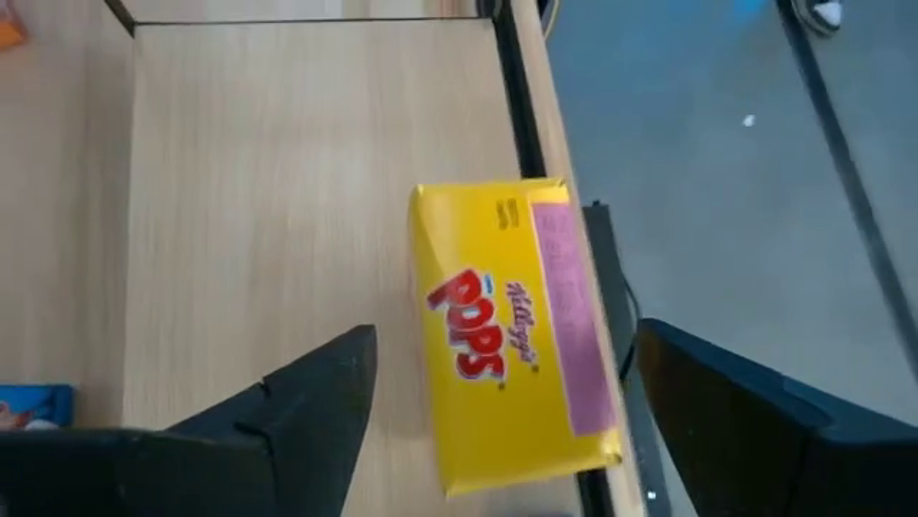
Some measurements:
Looking through the camera, the yellow box at pixel [521, 395] is about 10.3 cm away.
The orange box at pixel [15, 35] sits 27.7 cm from the camera.
The estimated width of the yellow box at pixel [521, 395] is 4.0 cm.
At its longest, the yellow box at pixel [521, 395] measures roughly 6.9 cm.
